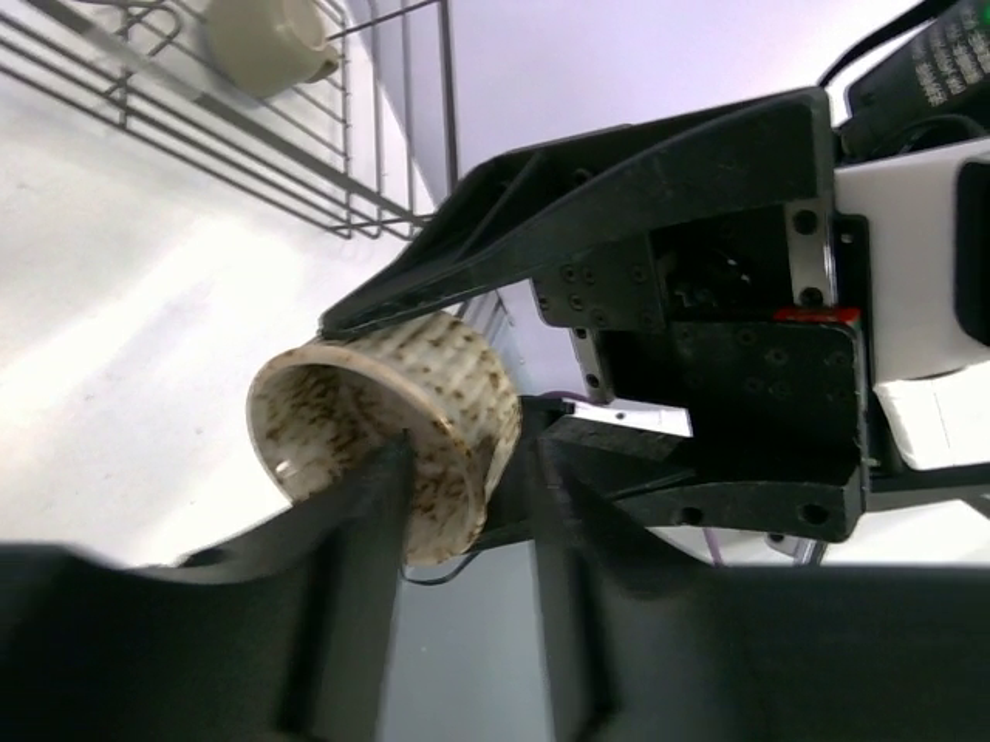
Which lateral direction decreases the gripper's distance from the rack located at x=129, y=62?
Left

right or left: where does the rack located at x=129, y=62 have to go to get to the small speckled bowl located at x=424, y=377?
Right

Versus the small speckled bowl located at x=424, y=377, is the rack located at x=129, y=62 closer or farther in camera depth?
Farther

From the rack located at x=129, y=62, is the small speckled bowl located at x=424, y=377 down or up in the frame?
Down

